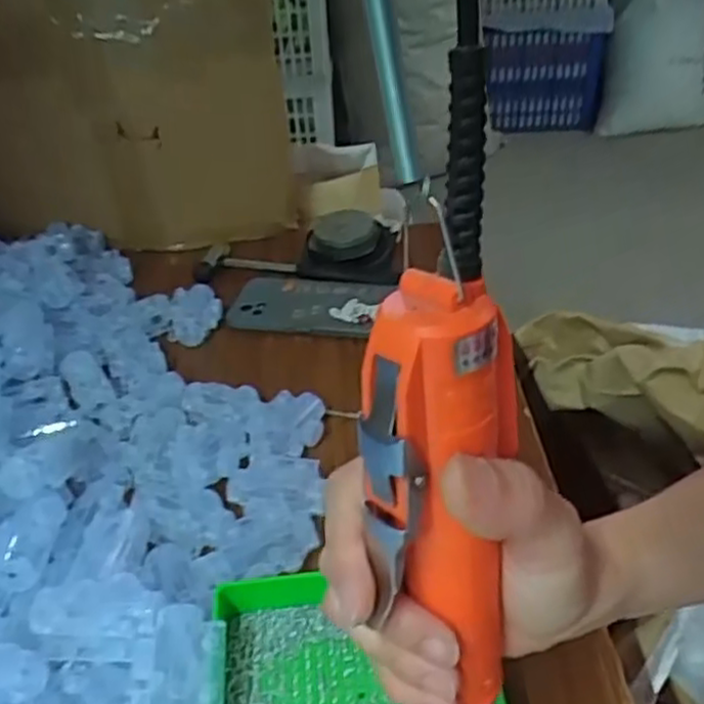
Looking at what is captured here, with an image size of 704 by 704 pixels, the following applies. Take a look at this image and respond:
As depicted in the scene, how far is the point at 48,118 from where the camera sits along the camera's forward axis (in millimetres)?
716

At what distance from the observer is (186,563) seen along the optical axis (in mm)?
457

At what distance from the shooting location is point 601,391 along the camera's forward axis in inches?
27.62

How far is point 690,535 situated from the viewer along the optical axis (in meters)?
0.30

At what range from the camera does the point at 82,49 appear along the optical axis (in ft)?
2.19

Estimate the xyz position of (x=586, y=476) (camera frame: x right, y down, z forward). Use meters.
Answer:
(0.366, 0.194, 1.144)

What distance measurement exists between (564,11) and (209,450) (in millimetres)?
1974

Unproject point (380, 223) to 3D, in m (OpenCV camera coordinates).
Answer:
(0.030, -0.137, 0.783)

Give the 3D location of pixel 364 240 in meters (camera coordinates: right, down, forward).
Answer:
(0.013, -0.113, 0.748)

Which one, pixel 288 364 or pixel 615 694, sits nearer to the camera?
pixel 615 694

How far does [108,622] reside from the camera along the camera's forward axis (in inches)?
15.42

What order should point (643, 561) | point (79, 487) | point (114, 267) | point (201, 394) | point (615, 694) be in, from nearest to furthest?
1. point (643, 561)
2. point (615, 694)
3. point (79, 487)
4. point (201, 394)
5. point (114, 267)

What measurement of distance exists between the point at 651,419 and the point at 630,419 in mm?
20

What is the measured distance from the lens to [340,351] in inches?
25.99

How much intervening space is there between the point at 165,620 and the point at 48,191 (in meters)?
0.57

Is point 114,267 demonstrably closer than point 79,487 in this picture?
No

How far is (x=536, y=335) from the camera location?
0.79 metres

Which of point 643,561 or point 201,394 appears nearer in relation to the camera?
point 643,561

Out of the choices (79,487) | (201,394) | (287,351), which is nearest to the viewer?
(79,487)

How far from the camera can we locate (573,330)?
740 mm

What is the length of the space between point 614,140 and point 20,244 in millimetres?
2052

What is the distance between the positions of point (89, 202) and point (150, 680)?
58.6 centimetres
